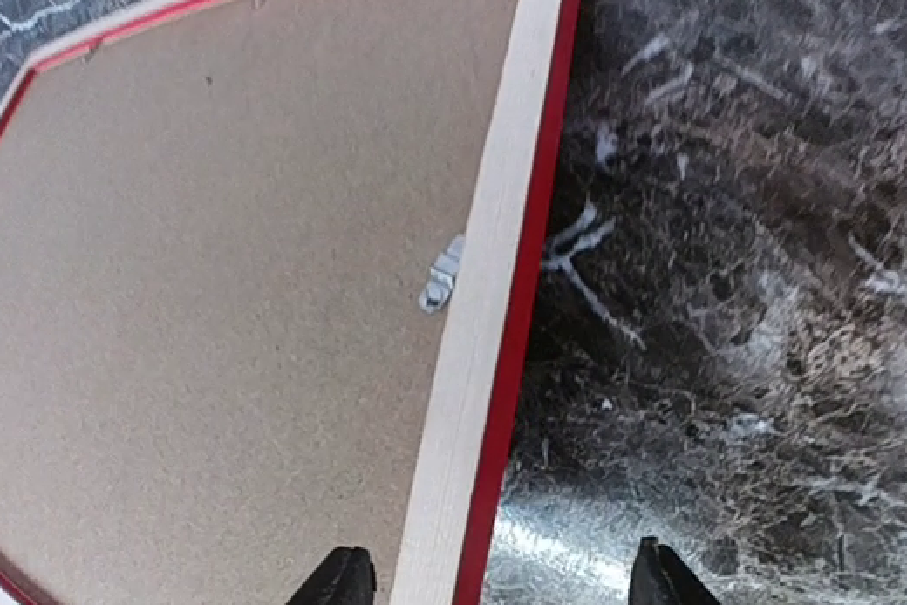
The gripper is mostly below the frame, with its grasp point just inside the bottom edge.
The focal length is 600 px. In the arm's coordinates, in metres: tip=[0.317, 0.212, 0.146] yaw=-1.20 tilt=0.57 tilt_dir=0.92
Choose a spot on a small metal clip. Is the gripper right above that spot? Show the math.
Small metal clip: at (435, 297)
Where the gripper would land: (615, 419)
Error right in the picture ≈ -0.044 m
Error up in the picture ≈ 0.048 m
Picture right, in the arm's axes = (cos(yaw), sin(yaw)) = (cos(-1.20), sin(-1.20)) = (0.362, -0.932)
Picture up, in the arm's axes = (-sin(yaw), cos(yaw)) = (0.932, 0.362)
Move = error right * picture right + error up * picture up = -0.044 * (0.362, -0.932) + 0.048 * (0.932, 0.362) = (0.029, 0.058) m
New position = tip + move = (0.317, 0.212) + (0.029, 0.058) = (0.346, 0.270) m
Distance to move = sqrt(0.029^2 + 0.058^2) = 0.065 m
Lined up (within 0.02 m)? 0.065 >= 0.02, so no
